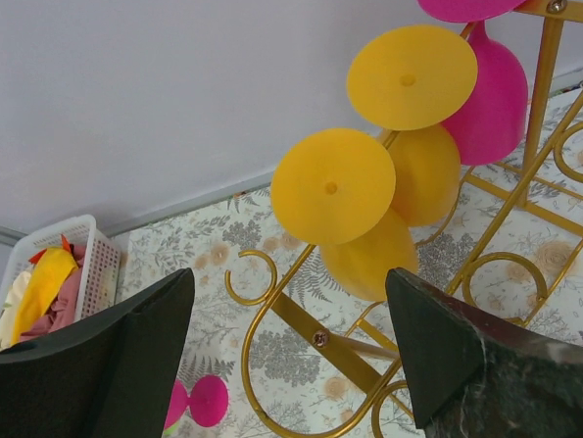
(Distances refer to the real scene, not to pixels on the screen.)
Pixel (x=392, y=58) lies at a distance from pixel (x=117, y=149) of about 53 cm.
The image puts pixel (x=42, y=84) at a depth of 50 cm.
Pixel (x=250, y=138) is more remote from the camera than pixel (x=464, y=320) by 54 cm.
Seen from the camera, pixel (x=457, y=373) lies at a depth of 9 cm.
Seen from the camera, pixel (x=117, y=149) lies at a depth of 63 cm.
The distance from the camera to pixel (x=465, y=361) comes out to 8 cm.
